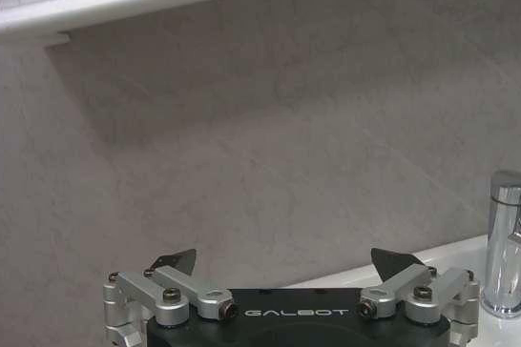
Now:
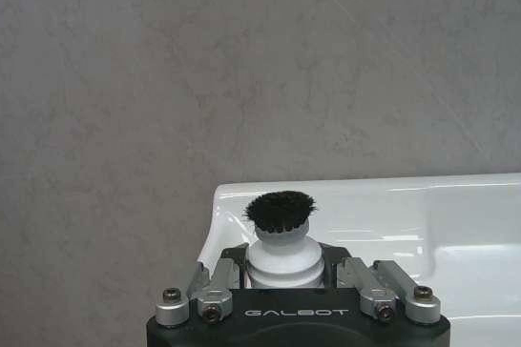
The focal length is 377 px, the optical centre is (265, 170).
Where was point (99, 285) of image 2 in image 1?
out of view
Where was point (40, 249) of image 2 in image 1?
out of view
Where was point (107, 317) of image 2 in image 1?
out of view
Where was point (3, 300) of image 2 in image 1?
out of view
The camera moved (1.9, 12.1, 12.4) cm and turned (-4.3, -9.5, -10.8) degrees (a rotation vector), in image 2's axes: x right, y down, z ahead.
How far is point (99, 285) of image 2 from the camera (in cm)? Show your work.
Match in image 1: out of view, so can't triangulate
Estimated depth ≈ 49.4 cm
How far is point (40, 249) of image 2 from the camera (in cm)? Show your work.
Match in image 1: out of view, so can't triangulate
Estimated depth ≈ 48.3 cm
